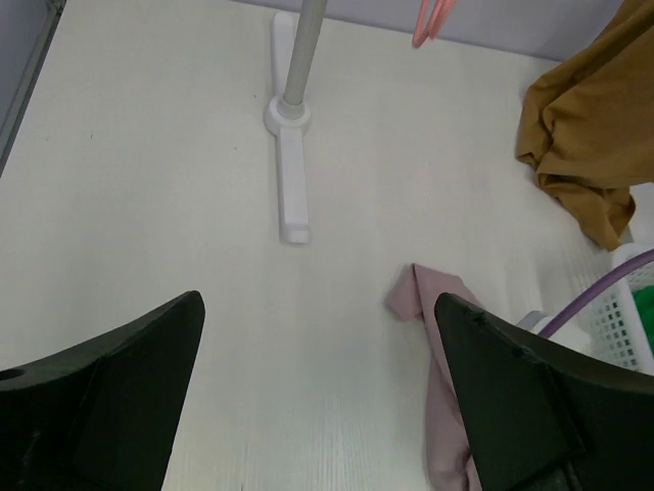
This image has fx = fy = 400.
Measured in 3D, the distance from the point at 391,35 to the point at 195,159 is 0.399 m.
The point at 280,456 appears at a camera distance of 0.383 m.
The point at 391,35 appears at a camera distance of 0.657 m.
